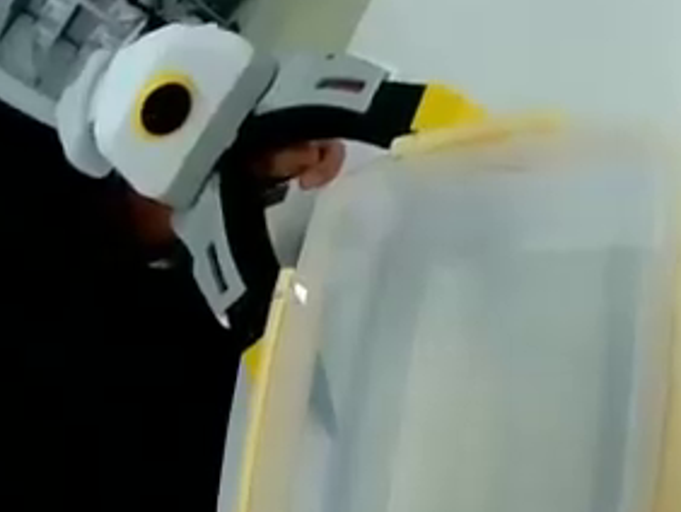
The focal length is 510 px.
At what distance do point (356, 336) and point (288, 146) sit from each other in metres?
0.108

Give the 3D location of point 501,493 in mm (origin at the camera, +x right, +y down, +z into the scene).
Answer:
(60, 94, 178)

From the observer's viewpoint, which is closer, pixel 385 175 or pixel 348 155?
pixel 385 175

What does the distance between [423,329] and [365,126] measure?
0.325 feet

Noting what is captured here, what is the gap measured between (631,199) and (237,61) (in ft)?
0.610

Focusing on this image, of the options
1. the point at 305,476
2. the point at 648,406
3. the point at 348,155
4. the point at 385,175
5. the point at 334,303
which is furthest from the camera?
the point at 348,155

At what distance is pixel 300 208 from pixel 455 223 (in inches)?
5.46

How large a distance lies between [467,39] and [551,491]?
29.3cm

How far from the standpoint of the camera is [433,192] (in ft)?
0.913

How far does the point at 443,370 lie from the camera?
22.3 centimetres

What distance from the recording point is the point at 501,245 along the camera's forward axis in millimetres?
231

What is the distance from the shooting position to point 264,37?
133.06 inches

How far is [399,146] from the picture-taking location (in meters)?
0.188

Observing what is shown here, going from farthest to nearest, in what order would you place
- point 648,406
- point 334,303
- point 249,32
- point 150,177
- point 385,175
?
point 249,32 → point 334,303 → point 150,177 → point 385,175 → point 648,406

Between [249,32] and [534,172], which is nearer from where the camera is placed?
[534,172]

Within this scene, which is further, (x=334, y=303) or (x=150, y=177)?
(x=334, y=303)

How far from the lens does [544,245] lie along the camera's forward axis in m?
0.215

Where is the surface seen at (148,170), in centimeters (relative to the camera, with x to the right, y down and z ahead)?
(-9.1, -4.1, 22.3)

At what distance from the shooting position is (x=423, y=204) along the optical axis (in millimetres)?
279

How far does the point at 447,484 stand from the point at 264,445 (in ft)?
0.263

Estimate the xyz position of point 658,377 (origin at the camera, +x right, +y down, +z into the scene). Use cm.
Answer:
(11.4, 4.3, 15.5)

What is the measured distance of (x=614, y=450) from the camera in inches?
6.08

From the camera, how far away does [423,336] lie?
0.239 metres
